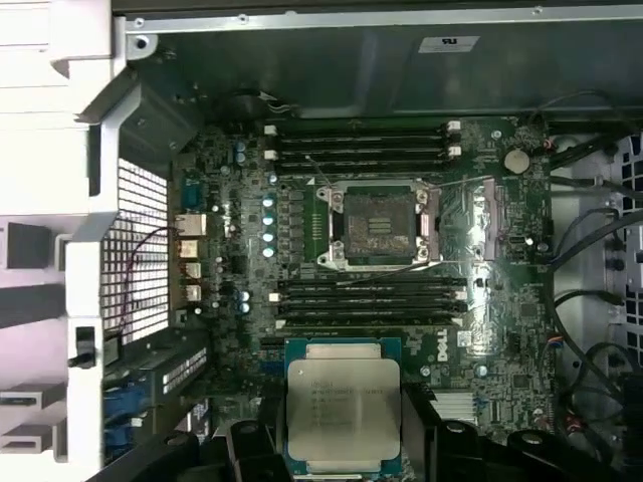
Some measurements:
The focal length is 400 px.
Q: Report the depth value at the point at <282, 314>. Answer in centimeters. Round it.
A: Approximately 33 centimeters.
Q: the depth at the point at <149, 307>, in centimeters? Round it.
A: 27 centimeters.
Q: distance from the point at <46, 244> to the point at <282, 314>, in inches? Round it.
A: That's roughly 9 inches.
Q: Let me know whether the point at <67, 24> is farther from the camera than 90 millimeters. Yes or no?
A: yes
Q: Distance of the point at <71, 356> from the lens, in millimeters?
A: Roughly 186 millimeters from the viewpoint.
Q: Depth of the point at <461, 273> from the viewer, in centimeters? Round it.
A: 33 centimeters or so.
